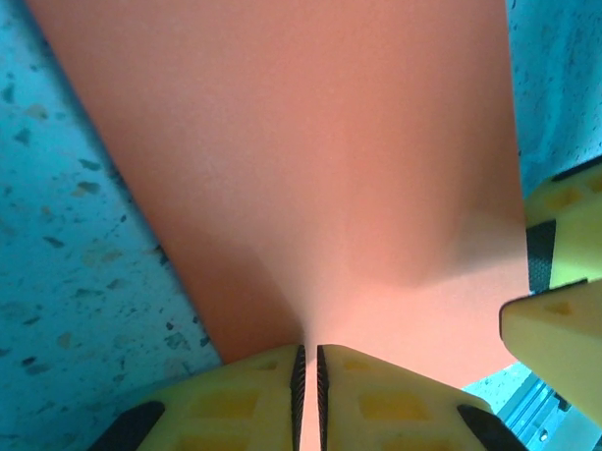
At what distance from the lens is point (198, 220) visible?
6.4cm

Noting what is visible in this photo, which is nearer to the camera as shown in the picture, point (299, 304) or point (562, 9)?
point (299, 304)

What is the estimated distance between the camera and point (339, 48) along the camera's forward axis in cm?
6.9

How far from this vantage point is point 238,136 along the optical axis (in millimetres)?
63

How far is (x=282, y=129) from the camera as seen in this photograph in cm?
6.8

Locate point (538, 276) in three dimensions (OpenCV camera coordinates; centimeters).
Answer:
(8.0, 1.7, 12.7)

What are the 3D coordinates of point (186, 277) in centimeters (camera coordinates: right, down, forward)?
(-2.0, 0.9, 6.7)

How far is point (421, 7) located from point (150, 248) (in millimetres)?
71

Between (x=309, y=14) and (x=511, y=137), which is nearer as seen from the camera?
(x=309, y=14)

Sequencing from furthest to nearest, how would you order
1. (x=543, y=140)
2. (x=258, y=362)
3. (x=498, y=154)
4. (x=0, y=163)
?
(x=543, y=140) → (x=498, y=154) → (x=258, y=362) → (x=0, y=163)

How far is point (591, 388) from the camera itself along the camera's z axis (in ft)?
0.285

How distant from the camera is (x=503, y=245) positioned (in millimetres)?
120

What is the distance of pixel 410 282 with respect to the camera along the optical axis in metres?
0.105

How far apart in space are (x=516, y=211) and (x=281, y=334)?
0.085 m

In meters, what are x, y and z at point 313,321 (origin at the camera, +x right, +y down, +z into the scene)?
(0.003, 0.022, 0.089)

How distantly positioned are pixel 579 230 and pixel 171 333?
119 millimetres

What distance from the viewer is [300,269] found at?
3.20 inches

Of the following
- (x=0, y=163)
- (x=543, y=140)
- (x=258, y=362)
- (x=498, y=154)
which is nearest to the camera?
(x=0, y=163)

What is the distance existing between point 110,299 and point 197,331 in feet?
0.061

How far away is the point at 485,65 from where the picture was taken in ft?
0.316

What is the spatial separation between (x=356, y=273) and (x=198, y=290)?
3.9cm

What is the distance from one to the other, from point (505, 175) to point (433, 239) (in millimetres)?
32

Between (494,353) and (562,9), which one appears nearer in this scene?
(562,9)
